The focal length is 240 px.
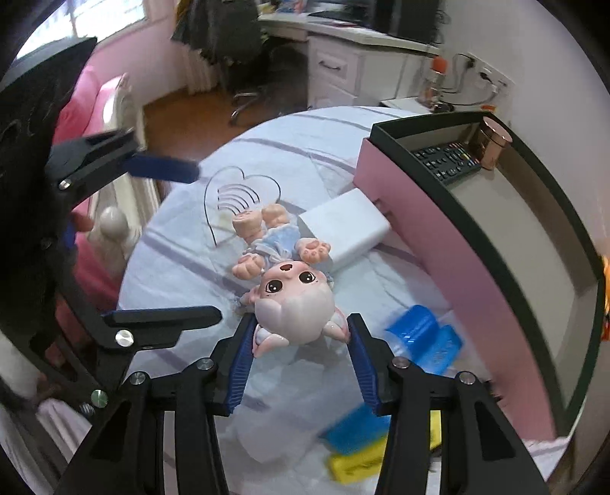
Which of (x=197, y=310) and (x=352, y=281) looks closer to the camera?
(x=197, y=310)

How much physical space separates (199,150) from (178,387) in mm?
1470

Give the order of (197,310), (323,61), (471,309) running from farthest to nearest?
(323,61) > (471,309) > (197,310)

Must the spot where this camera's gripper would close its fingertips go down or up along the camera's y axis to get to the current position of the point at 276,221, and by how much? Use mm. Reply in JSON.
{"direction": "up", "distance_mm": 59}

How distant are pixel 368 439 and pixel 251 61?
4.336 feet

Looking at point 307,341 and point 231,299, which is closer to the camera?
point 307,341

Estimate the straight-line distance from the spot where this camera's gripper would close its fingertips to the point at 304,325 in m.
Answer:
0.035

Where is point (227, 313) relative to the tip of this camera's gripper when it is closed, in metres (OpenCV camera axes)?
(-0.045, -0.005, 0.005)

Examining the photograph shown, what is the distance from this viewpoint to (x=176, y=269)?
0.145 meters

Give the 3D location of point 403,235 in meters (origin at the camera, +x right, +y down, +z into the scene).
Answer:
(0.074, -0.018, 0.156)

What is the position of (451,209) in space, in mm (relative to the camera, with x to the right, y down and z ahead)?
(85, -29, 111)

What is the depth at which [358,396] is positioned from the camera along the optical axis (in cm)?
11.6

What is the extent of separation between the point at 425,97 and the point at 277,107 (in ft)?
2.995

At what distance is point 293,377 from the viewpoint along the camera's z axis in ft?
0.394

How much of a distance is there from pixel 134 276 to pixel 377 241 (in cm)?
17.4

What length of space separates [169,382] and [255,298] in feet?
0.180

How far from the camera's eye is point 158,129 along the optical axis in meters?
1.353

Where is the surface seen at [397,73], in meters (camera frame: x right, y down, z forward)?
(0.390, -0.756, 0.661)

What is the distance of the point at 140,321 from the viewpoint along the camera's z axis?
3.05 inches

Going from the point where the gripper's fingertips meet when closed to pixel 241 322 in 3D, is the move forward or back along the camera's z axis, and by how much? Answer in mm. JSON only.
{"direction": "back", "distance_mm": 26}

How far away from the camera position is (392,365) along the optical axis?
0.073 meters

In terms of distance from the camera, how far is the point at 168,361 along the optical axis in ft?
0.386

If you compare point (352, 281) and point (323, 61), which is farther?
point (323, 61)

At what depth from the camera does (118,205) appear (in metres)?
0.482

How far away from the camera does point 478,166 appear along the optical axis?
0.186m

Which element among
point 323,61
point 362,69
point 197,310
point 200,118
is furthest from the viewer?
point 200,118

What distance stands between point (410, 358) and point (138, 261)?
19.4 cm
